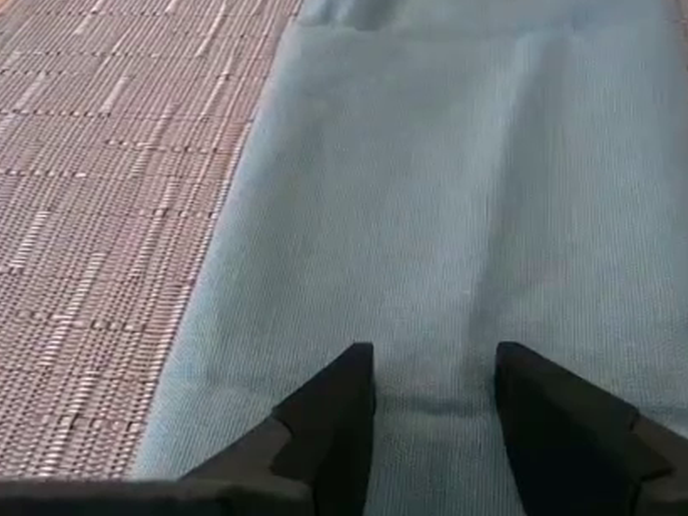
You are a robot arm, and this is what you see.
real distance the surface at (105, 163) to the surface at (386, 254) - 0.09 metres
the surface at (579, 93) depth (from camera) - 0.15 metres
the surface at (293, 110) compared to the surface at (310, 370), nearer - The surface at (310, 370)
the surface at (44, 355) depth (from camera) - 0.12 metres
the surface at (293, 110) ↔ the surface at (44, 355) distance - 0.09 metres
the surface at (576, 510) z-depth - 0.07 metres
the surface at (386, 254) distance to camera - 0.13 metres
